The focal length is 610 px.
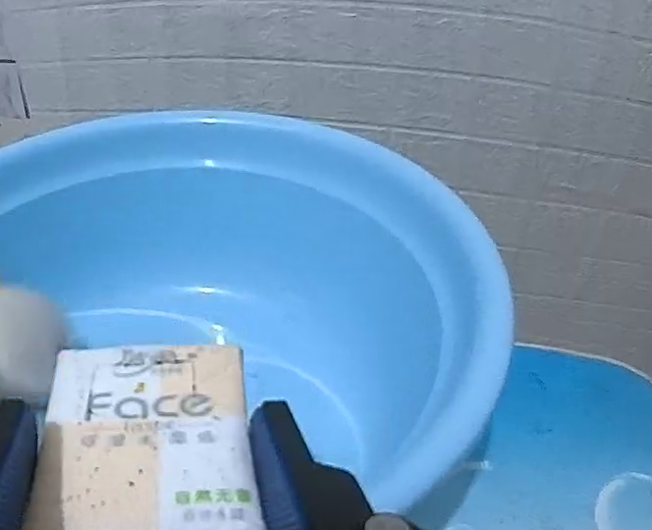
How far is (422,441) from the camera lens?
149mm

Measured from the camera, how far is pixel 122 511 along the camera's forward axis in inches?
3.87

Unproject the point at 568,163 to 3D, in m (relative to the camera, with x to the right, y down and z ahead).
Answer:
(0.313, -0.122, 0.713)

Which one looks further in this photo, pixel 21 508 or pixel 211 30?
pixel 211 30

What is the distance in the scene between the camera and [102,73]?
71.9 centimetres

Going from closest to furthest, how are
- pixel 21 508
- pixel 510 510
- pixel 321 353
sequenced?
pixel 21 508 → pixel 510 510 → pixel 321 353

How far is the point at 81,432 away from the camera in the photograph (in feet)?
0.362

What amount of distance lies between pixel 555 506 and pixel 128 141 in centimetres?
27.4

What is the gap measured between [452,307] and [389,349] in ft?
0.148

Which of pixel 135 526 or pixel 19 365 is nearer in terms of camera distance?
pixel 135 526

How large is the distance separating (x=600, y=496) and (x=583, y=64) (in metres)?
0.540

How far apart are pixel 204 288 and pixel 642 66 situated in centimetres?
59.7

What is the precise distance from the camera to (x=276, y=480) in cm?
9.7

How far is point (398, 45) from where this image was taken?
658 mm

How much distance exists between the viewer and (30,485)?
0.323 feet

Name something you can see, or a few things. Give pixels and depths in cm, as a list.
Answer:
- tissue pack [143,460]: 10.8 cm
- cluttered table [582,431]: 27.4 cm

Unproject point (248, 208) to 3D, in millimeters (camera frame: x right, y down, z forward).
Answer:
(-39, -29, 306)

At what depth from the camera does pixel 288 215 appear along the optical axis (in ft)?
0.987
